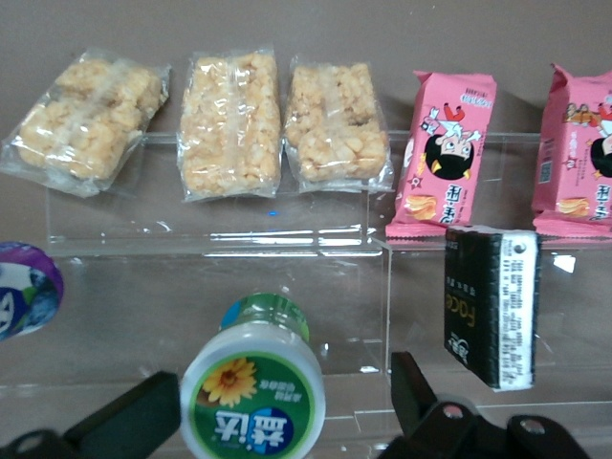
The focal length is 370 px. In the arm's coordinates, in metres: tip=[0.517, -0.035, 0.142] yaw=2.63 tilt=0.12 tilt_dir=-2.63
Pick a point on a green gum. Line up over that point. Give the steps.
Green gum: pixel (252, 394)
Spot straight below the gripper: (287, 356)
Gap right in the picture ≈ -0.013 m
Gap up in the picture ≈ -0.006 m
Picture right, in the arm's axes = (cos(yaw), sin(yaw)) = (cos(2.63), sin(2.63)) = (-0.872, 0.490)
Picture up, in the arm's axes = (-sin(yaw), cos(yaw)) = (-0.490, -0.872)
Move = gap right * picture right + gap up * picture up = -0.013 * (-0.872, 0.490) + (-0.006) * (-0.490, -0.872) = (0.014, -0.001) m
Target = tip + move = (0.517, -0.035) + (0.014, -0.001) = (0.531, -0.036) m
Distance to move = sqrt(0.014^2 + (-0.001)^2) = 0.014 m
Lined up already (within 0.02 m)? 0.014 < 0.02, so yes
